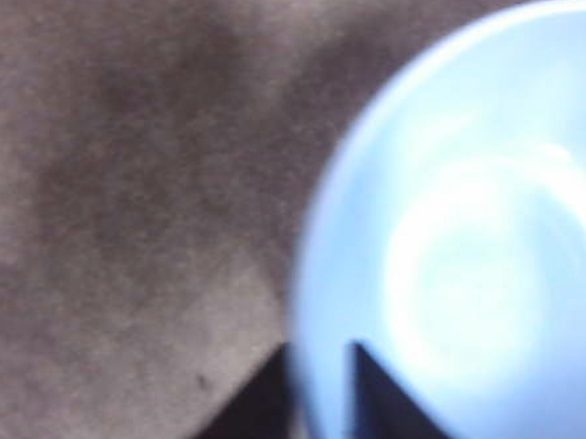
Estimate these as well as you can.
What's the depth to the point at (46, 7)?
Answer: I'd say 15.9 centimetres.
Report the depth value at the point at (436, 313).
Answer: The point at (436, 313) sits about 15.7 centimetres away.
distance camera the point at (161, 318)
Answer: 16.2 centimetres or so.
